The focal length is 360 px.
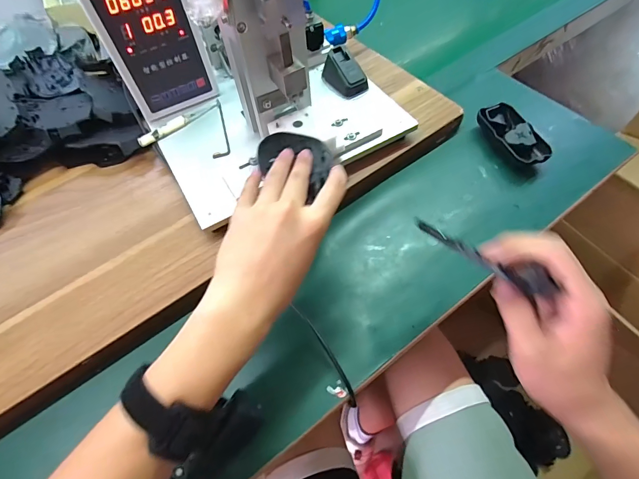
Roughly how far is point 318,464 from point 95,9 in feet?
1.920

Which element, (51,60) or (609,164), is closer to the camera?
(609,164)

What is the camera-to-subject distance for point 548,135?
514 mm

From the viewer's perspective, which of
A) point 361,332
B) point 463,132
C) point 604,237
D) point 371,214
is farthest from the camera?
point 604,237

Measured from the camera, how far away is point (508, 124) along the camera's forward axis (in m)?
0.512

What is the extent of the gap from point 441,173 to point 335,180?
0.246m

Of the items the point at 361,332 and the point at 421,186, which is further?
the point at 421,186

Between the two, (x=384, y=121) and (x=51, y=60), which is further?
(x=51, y=60)

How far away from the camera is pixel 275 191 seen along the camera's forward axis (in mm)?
306

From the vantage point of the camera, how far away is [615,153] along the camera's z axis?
0.502m

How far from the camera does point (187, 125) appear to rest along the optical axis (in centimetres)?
48.8

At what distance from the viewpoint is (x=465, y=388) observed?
497 millimetres

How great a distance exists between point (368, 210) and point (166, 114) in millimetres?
306

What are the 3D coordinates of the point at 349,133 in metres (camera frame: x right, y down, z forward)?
(0.037, -0.132, 0.450)

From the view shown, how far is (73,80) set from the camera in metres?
0.564

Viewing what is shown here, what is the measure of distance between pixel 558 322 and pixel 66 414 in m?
0.466

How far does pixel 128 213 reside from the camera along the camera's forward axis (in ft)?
1.489

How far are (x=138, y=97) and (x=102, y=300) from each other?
26.4cm

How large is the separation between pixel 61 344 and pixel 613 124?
1.358 metres

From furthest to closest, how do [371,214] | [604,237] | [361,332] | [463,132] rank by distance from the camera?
1. [604,237]
2. [463,132]
3. [371,214]
4. [361,332]

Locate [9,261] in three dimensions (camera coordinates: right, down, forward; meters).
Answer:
(-0.358, 0.026, 0.419)

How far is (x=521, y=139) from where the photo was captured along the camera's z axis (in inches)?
19.08

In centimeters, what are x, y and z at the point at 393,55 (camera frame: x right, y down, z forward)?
(25.1, -62.7, 123.5)
